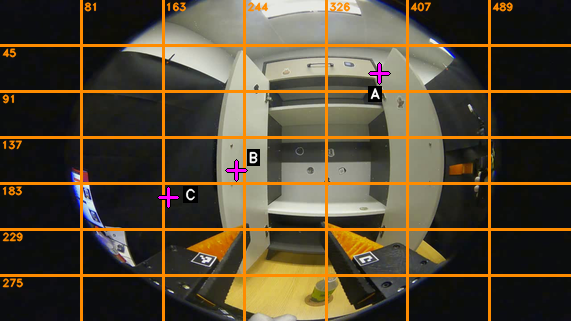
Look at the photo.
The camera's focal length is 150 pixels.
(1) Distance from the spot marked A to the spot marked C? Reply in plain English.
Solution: The spot marked A lies at a distance from the spot marked C of about 1297 mm.
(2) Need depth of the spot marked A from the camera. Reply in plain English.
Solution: The camera sees the spot marked A at a depth of 339 mm.
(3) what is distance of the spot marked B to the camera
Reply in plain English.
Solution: The spot marked B appears at a camera distance of 327 mm.
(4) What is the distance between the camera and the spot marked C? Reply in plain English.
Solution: The depth of the spot marked C is 656 mm.
